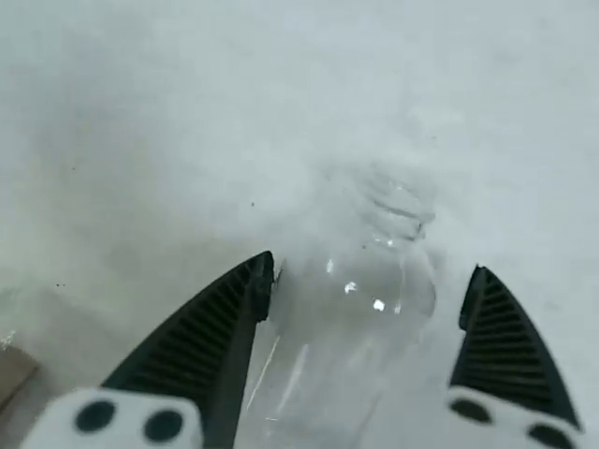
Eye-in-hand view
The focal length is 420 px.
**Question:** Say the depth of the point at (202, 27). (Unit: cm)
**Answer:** 11.6 centimeters

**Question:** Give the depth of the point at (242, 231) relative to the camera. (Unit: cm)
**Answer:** 13.9 centimeters

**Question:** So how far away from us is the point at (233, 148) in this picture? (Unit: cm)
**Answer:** 12.8 centimeters

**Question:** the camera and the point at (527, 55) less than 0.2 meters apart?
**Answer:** Yep

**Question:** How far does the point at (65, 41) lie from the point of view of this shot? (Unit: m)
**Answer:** 0.122 meters

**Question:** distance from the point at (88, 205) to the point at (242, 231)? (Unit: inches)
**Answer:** 2.1 inches

